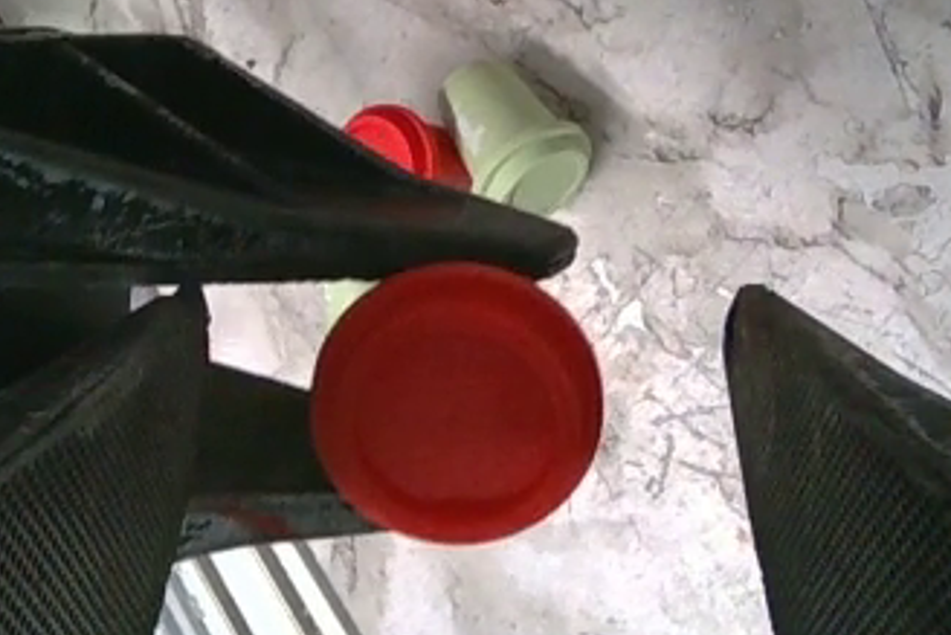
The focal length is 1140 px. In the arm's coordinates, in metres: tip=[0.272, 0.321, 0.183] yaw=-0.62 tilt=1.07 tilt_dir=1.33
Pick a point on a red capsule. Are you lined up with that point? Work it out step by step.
Red capsule: at (456, 398)
Going straight down, the gripper lands at: (441, 324)
Error right in the image ≈ 0.009 m
Error up in the image ≈ -0.009 m
Image right, in the arm's axes = (cos(yaw), sin(yaw)) = (cos(-0.62), sin(-0.62)) = (0.814, -0.581)
Image up, in the arm's axes = (-sin(yaw), cos(yaw)) = (0.581, 0.814)
Move = error right × image right + error up × image up = 0.009 × (0.814, -0.581) + (-0.009) × (0.581, 0.814) = (0.002, -0.013) m
Goal = tip + move = (0.272, 0.321) + (0.002, -0.013) = (0.274, 0.308) m
Distance to move = √(0.002² + (-0.013)²) = 0.013 m
Lined up (within 0.02 m)? 0.013 < 0.02, so yes
